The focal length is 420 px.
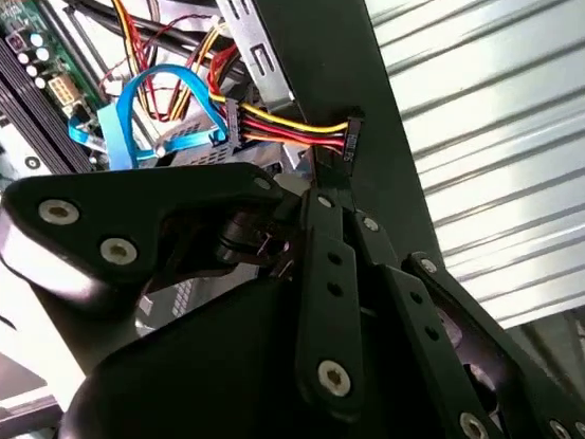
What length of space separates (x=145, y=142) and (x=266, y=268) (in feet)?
0.86

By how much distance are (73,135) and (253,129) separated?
17.2 cm

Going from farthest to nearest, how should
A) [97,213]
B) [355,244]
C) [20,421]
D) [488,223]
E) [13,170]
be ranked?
[488,223]
[13,170]
[20,421]
[355,244]
[97,213]

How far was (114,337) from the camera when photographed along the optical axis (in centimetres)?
7.1

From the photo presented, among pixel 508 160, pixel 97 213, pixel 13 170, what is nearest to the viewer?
pixel 97 213

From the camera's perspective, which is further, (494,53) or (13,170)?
(13,170)

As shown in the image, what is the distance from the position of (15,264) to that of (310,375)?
52mm

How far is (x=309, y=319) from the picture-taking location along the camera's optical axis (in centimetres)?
7.4

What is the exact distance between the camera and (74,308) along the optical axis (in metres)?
0.07

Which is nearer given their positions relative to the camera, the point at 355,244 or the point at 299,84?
the point at 355,244

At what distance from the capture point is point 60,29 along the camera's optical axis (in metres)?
0.29

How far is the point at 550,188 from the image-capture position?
0.39 metres

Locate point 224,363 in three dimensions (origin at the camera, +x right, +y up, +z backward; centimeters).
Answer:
(-1.1, -2.3, -6.8)

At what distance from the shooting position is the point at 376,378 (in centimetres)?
8.0

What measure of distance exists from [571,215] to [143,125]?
0.41 meters

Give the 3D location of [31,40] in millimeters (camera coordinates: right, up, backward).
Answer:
(-183, 125, -285)

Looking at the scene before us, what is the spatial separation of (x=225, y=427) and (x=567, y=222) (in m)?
0.45

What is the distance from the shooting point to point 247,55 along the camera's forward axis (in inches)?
6.14

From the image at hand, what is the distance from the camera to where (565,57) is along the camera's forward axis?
1.060 ft

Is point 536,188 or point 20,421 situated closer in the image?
point 20,421

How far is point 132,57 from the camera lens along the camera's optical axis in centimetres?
24.1

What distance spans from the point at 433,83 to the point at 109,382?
334mm

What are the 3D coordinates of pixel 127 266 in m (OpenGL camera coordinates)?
(-0.028, -0.008, -0.070)
